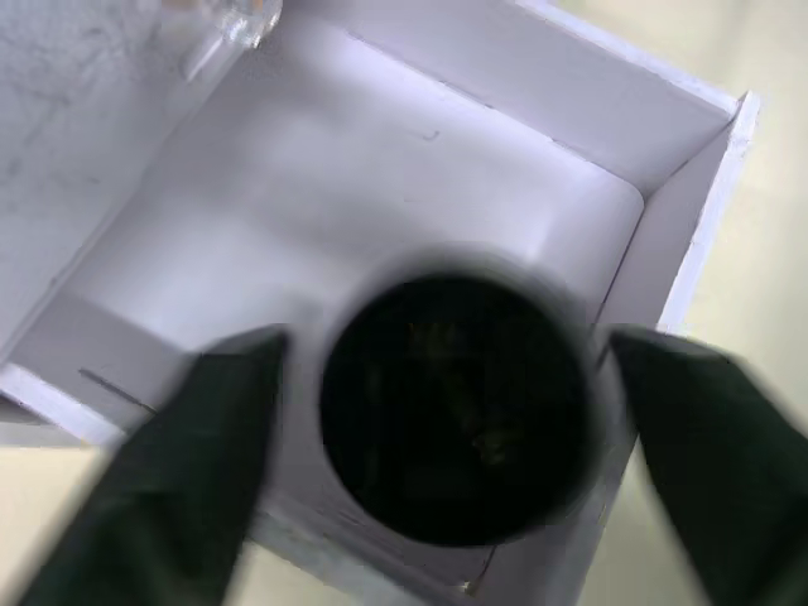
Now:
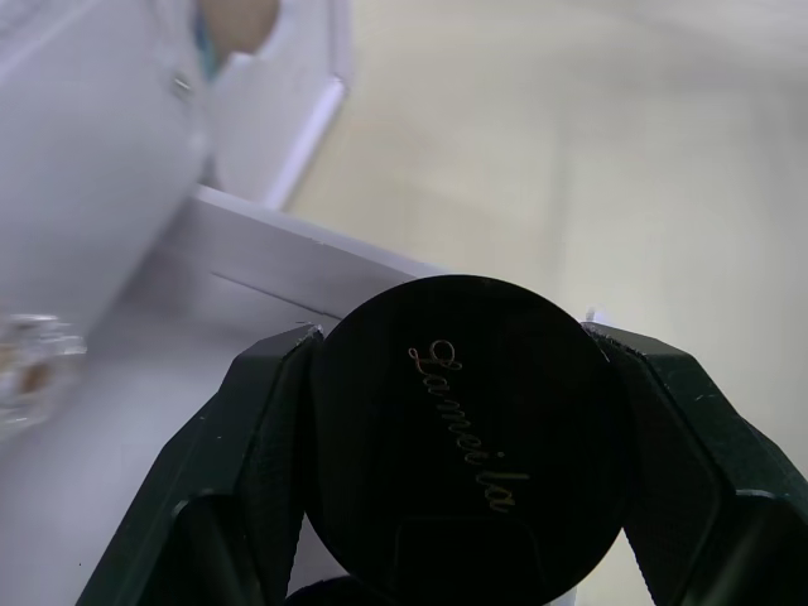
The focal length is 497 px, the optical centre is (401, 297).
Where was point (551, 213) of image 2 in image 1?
[705, 46]
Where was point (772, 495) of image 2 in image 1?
on the gripper
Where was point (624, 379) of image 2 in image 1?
on the gripper
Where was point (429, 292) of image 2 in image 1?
moved
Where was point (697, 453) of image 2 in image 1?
on the gripper
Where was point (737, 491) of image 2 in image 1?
on the gripper
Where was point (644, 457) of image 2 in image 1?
on the gripper
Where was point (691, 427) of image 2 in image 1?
on the gripper
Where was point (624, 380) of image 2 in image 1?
on the gripper
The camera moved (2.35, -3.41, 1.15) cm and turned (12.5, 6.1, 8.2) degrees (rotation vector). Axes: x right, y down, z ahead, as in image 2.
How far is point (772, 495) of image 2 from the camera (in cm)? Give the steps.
Match in image 1: it moves with the camera, so can't triangulate
Estimated depth ≈ 5.4 cm
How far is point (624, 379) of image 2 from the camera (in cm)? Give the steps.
Match in image 1: it moves with the camera, so can't triangulate
Estimated depth ≈ 7.7 cm
